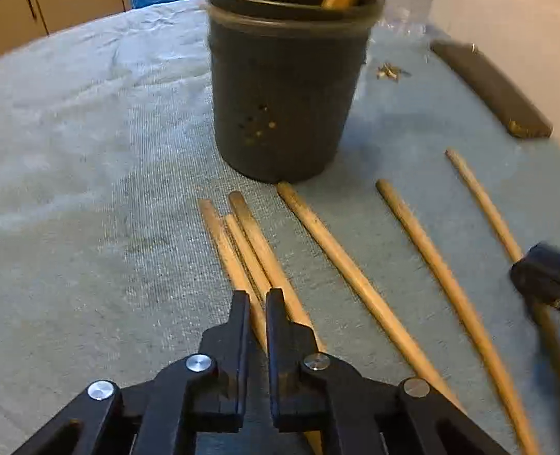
### Camera distance of the dark holder @ (287, 80)? Answer in a sentence.
It's 116 mm away.

### What's the camera depth reading for the spot at (215, 45)? Tell me briefly.
Close to 116 mm.

### Please estimate how far the spot at (215, 45) lies from the dark holder @ (287, 80). Tell me briefly.
Just about 35 mm.

### I'd like the distance from the camera to the spot at (299, 45). Answer in a sentence.
It's about 101 mm away.

### Please report the distance between the lens and the spot at (287, 157). Answer in a sentence.
The depth is 155 mm.

### From this vantage point, how far off is the spot at (403, 257)? Tell me briefly.
Looks like 155 mm.

### What's the distance to the spot at (54, 403) from the camera position? Answer in a sentence.
That's 100 mm.

